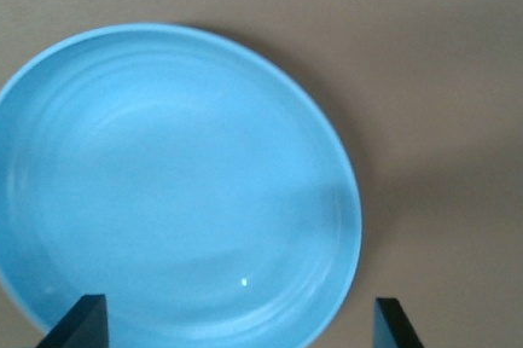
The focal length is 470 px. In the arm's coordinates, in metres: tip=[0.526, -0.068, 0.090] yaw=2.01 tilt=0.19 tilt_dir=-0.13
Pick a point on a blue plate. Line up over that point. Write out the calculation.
Blue plate: pixel (156, 170)
Going straight down, the gripper lands at: (269, 210)
Offset right in the picture ≈ -0.059 m
Offset up in the picture ≈ 0.020 m
Picture right, in the arm's axes = (cos(yaw), sin(yaw)) = (cos(2.01), sin(2.01)) = (-0.425, 0.905)
Picture up, in the arm's axes = (-sin(yaw), cos(yaw)) = (-0.905, -0.425)
Move = offset right × picture right + offset up × picture up = -0.059 × (-0.425, 0.905) + 0.020 × (-0.905, -0.425) = (0.007, -0.062) m
Goal = tip + move = (0.526, -0.068) + (0.007, -0.062) = (0.533, -0.130) m
Length of the move = √(0.007² + (-0.062)²) = 0.062 m
Lined up before the move (within 0.02 m)? 0.062 ≥ 0.02, so no
